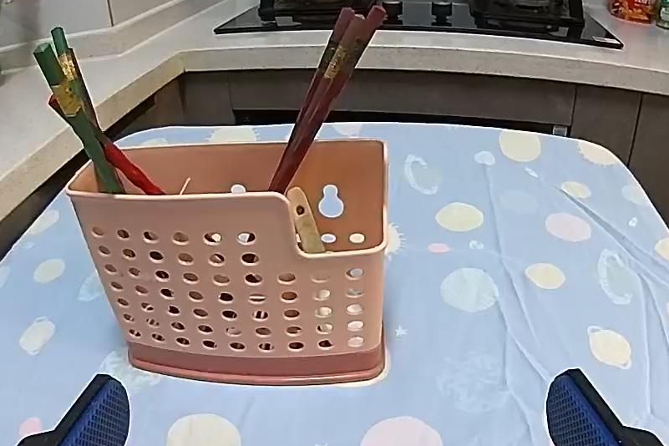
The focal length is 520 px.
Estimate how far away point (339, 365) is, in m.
0.330
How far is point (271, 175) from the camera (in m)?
0.318
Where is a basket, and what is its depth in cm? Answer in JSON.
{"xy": [211, 286], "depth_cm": 29.2}
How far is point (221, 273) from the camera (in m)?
0.285
